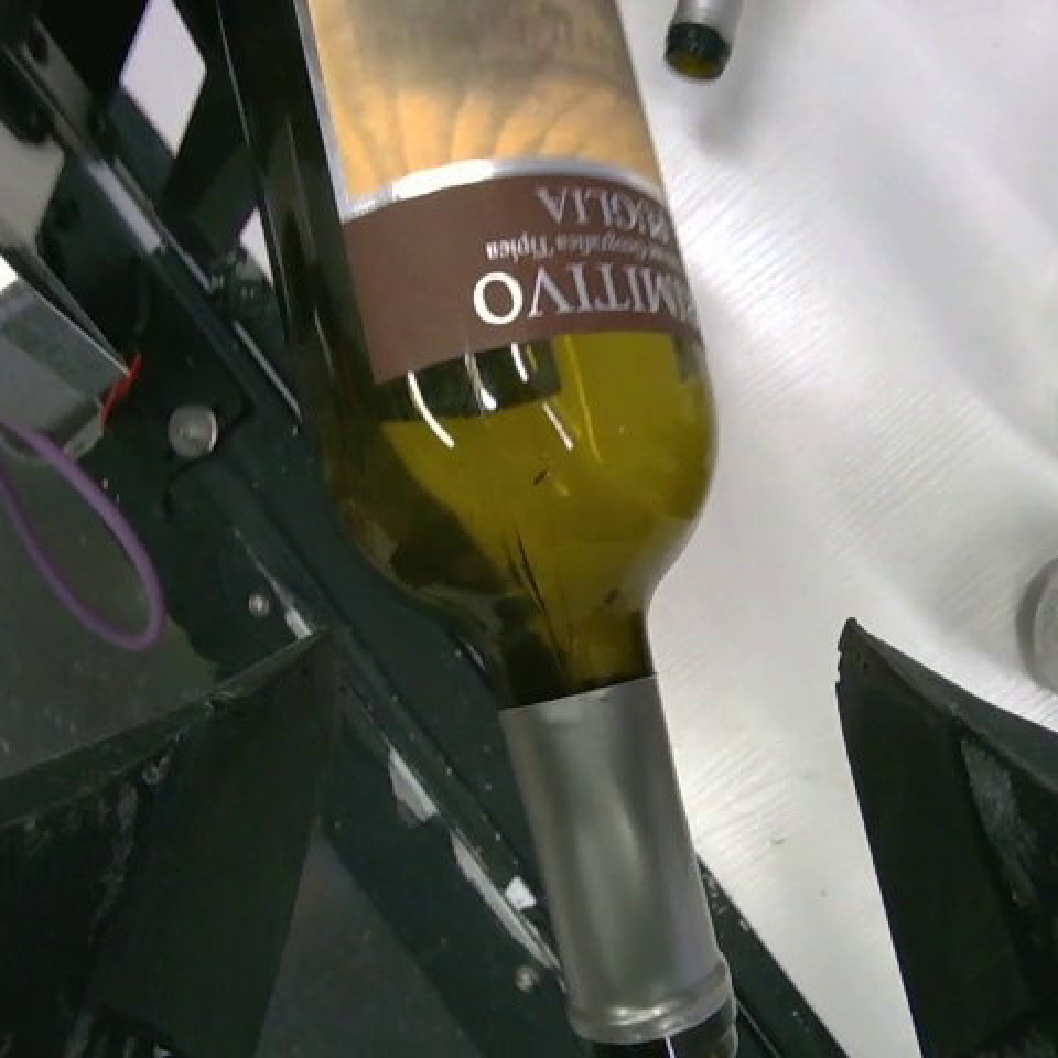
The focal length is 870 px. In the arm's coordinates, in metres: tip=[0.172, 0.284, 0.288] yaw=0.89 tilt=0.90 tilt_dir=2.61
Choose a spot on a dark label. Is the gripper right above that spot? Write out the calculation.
Dark label: at (501, 263)
Where the gripper would land: (587, 648)
Offset right in the image ≈ -0.006 m
Offset up in the image ≈ 0.058 m
Image right, in the arm's axes = (cos(yaw), sin(yaw)) = (cos(0.89), sin(0.89)) = (0.629, 0.777)
Image up, in the arm's axes = (-sin(yaw), cos(yaw)) = (-0.777, 0.629)
Move = offset right × image right + offset up × image up = -0.006 × (0.629, 0.777) + 0.058 × (-0.777, 0.629) = (-0.049, 0.032) m
Goal = tip + move = (0.172, 0.284) + (-0.049, 0.032) = (0.123, 0.316) m
Length of the move = √((-0.049)² + 0.032²) = 0.059 m
Lined up (within 0.02 m)? 0.059 ≥ 0.02, so no
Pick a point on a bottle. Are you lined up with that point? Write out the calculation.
Bottle: at (492, 325)
Where the gripper would land: (587, 648)
Offset right in the image ≈ -0.008 m
Offset up in the image ≈ 0.049 m
Image right, in the arm's axes = (cos(yaw), sin(yaw)) = (cos(0.89), sin(0.89)) = (0.629, 0.777)
Image up, in the arm's axes = (-sin(yaw), cos(yaw)) = (-0.777, 0.629)
Move = offset right × image right + offset up × image up = -0.008 × (0.629, 0.777) + 0.049 × (-0.777, 0.629) = (-0.043, 0.025) m
Goal = tip + move = (0.172, 0.284) + (-0.043, 0.025) = (0.129, 0.309) m
Length of the move = √((-0.043)² + 0.025²) = 0.050 m
Lined up (within 0.02 m)? 0.050 ≥ 0.02, so no
